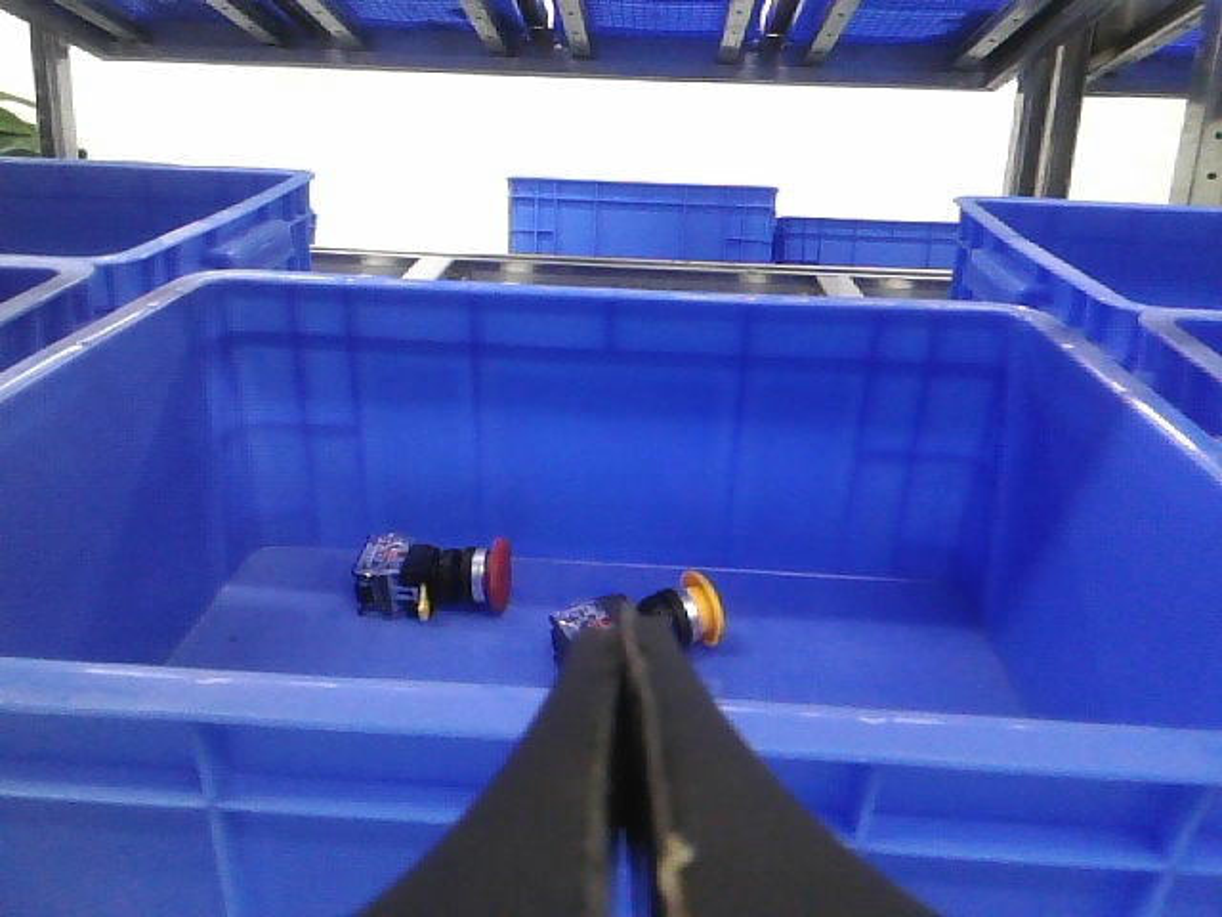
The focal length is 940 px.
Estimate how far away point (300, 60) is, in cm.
207.6
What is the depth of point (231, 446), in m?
0.50
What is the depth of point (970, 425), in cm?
49.1
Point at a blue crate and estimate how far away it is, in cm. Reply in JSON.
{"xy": [558, 218], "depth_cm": 150.6}
